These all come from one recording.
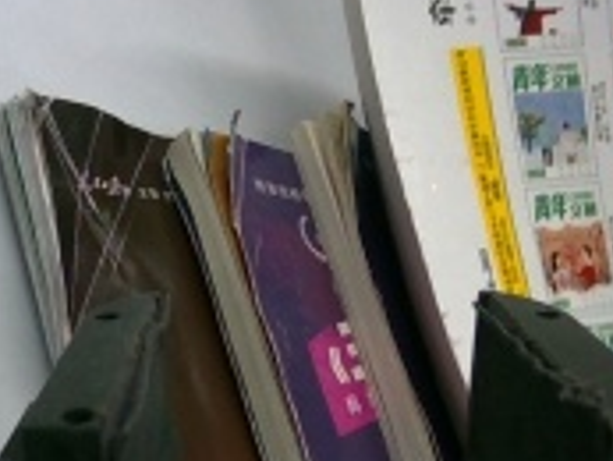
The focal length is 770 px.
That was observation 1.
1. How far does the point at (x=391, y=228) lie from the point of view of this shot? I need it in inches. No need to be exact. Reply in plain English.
The point at (x=391, y=228) is at a depth of 9 inches.
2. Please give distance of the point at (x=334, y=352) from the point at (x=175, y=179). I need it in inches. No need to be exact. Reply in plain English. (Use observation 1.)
The 3D distance between the point at (x=334, y=352) and the point at (x=175, y=179) comes to 2 inches.
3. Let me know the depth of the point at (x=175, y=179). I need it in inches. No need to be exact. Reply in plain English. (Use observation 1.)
The camera sees the point at (x=175, y=179) at a depth of 8 inches.
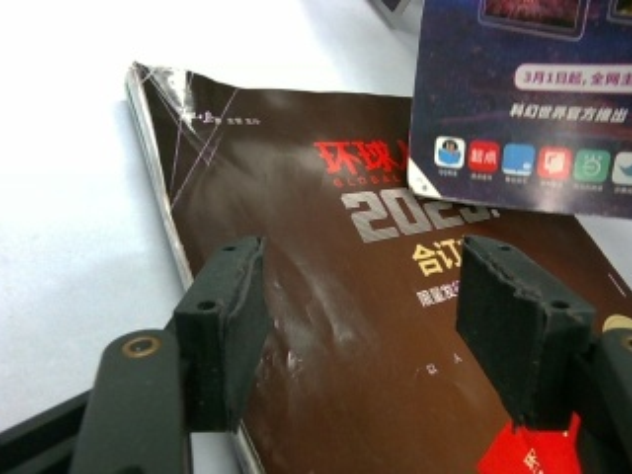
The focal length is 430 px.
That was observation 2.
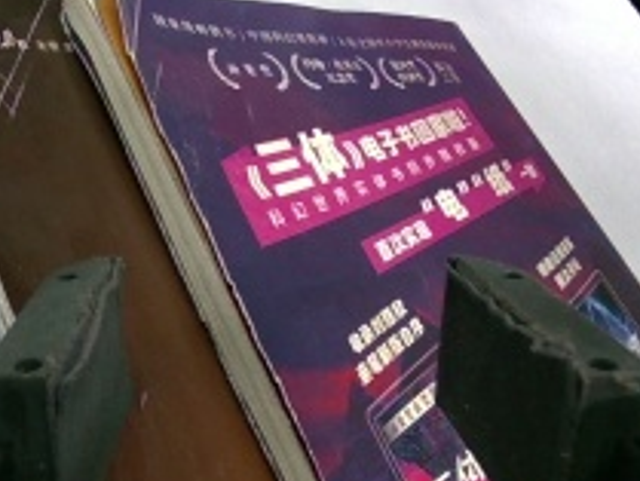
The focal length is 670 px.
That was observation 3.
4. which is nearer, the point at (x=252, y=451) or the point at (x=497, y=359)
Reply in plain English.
Between the point at (x=252, y=451) and the point at (x=497, y=359), the one closer to the camera is the point at (x=497, y=359).
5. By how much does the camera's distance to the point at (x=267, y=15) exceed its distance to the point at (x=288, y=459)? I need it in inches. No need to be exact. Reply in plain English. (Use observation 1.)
Subtracting the depth of the point at (x=288, y=459) from that of the point at (x=267, y=15) gives 5 inches.
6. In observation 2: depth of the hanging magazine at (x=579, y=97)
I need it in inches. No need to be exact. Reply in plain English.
The camera depth at the hanging magazine at (x=579, y=97) is 6 inches.
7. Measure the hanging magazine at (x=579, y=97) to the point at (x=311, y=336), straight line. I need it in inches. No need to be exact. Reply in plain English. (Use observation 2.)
The hanging magazine at (x=579, y=97) and the point at (x=311, y=336) are 5 inches apart.
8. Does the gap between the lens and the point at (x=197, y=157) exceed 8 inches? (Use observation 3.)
Nope
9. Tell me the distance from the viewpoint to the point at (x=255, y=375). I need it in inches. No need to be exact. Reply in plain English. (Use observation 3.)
The range from the camera to the point at (x=255, y=375) is 5 inches.
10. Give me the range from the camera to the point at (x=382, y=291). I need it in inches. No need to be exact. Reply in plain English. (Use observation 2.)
The camera is separated from the point at (x=382, y=291) by 6 inches.
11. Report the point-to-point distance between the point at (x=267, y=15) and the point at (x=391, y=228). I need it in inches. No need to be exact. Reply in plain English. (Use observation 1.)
The distance of the point at (x=267, y=15) from the point at (x=391, y=228) is about 4 inches.
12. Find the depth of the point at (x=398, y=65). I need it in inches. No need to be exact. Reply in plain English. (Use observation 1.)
The distance from the camera to the point at (x=398, y=65) is 9 inches.
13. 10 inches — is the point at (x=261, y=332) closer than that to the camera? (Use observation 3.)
Yep
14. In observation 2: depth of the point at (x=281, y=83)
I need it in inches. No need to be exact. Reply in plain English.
The point at (x=281, y=83) appears at a camera distance of 8 inches.
